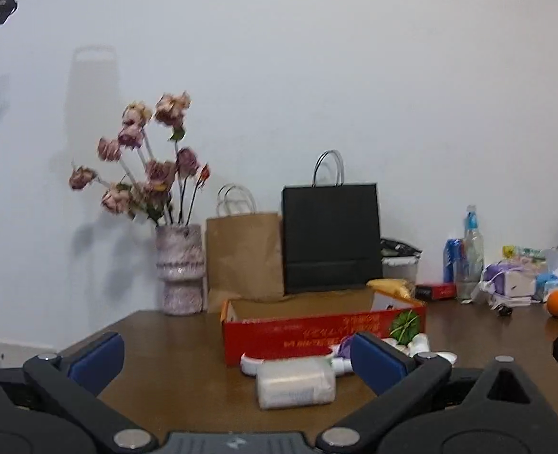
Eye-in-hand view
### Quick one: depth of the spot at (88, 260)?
I'd estimate 101.6 cm.

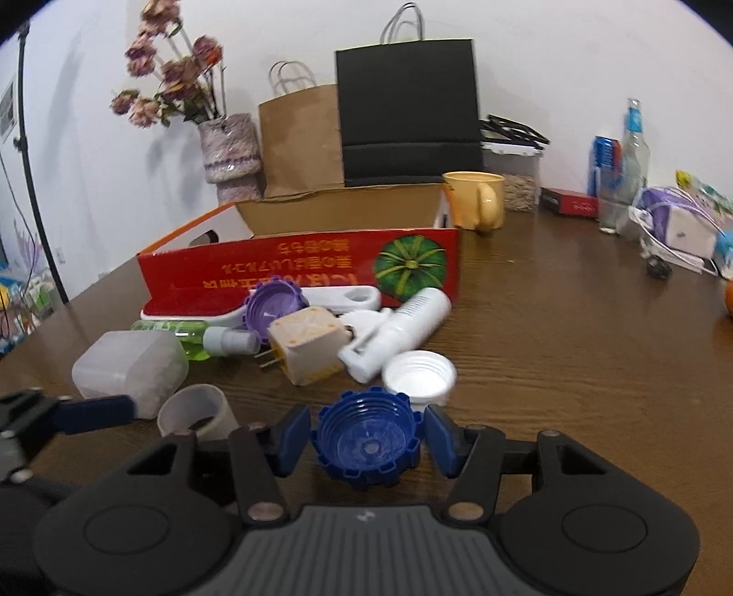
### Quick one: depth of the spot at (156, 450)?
I'd estimate 7.4 cm.

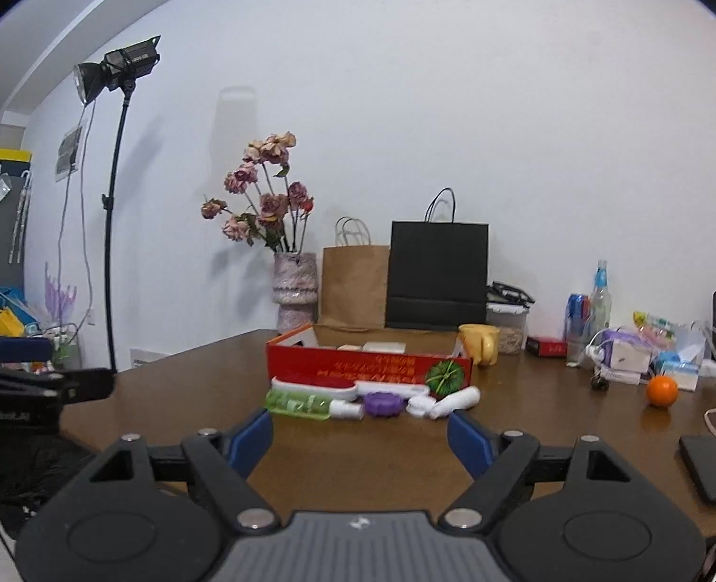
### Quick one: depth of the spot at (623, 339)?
I'd estimate 59.1 cm.

